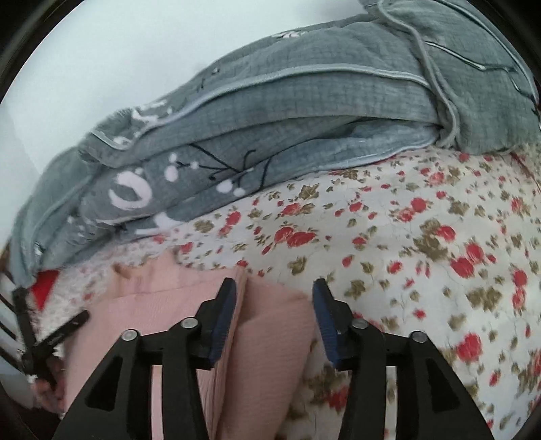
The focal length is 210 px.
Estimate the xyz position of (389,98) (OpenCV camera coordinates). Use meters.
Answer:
(0.125, -0.144, 0.168)

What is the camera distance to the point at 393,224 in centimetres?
15.6

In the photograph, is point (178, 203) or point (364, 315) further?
point (178, 203)

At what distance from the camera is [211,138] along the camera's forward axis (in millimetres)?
223

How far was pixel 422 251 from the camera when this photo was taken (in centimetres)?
12.8

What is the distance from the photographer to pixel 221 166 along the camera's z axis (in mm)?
242

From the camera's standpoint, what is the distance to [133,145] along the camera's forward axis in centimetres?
25.7

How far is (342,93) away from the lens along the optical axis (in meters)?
0.17

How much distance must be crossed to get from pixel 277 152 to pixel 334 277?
0.518 feet

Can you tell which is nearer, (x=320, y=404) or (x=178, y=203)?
(x=320, y=404)

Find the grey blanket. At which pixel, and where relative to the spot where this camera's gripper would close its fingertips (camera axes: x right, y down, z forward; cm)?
(304, 115), offset (3.1, -15.7, 6.4)

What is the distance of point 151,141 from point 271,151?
0.567ft

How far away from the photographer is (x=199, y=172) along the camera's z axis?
0.805 ft

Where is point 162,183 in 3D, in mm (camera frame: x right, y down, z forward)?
(-156, -65, 256)

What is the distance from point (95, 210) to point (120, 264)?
13.2 centimetres

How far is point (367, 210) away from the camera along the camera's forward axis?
0.18 meters

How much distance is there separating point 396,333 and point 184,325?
0.380 feet

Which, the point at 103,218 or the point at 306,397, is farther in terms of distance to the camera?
the point at 103,218
